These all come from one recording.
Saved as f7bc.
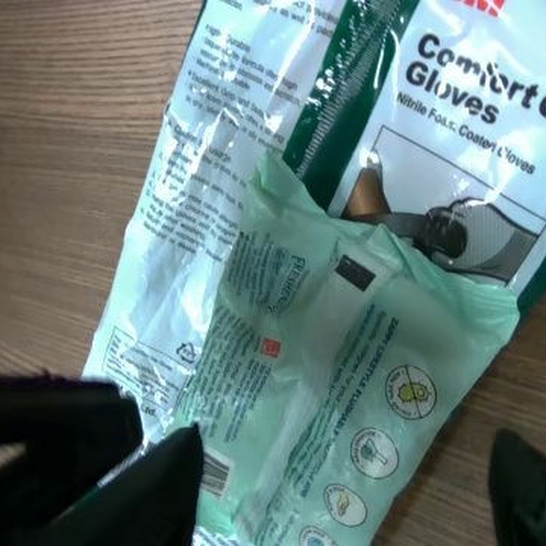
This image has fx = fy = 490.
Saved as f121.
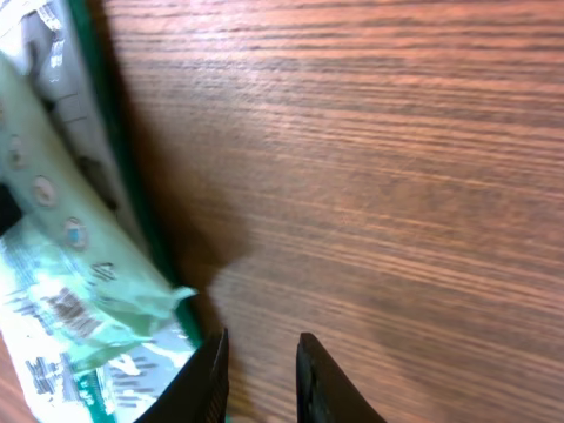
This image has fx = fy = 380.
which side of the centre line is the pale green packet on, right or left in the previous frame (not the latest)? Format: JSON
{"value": "right"}
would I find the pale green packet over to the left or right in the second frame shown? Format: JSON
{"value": "left"}
